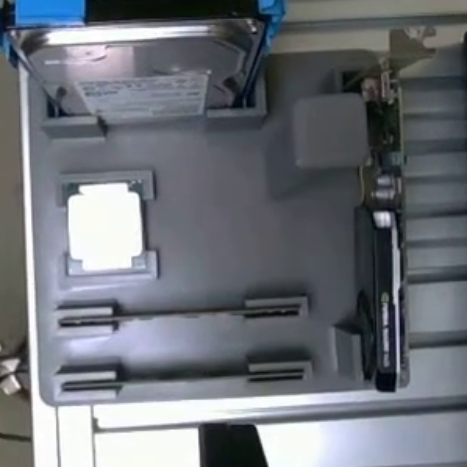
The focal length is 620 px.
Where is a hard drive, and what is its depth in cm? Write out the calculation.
Position in the image: (121, 49)
Opposite edges: (3, 49), (270, 43)
Apparent size = sqrt((270 - 3)^2 + (49 - 43)^2) = 267 px
Physical size ≈ 10.9 cm
Depth = focal length * physical size / apparent size = 620 * 10.9 / 267 = 25.3 cm
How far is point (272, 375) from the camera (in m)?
0.347
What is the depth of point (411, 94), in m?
0.383
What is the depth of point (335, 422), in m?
0.371
